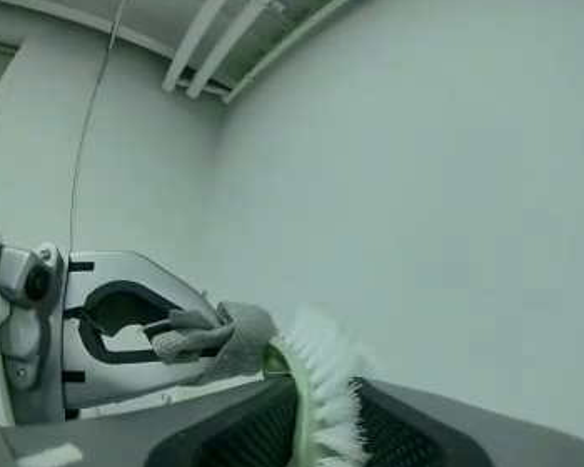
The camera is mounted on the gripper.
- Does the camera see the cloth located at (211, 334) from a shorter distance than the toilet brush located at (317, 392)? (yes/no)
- No.
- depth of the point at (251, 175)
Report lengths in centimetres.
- 122.8 centimetres.
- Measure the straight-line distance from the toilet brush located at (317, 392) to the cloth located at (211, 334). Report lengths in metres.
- 0.067 metres.
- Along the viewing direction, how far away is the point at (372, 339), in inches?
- 21.5 inches.
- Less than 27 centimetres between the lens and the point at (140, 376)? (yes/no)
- Yes.
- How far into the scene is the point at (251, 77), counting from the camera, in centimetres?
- 145.4 centimetres.
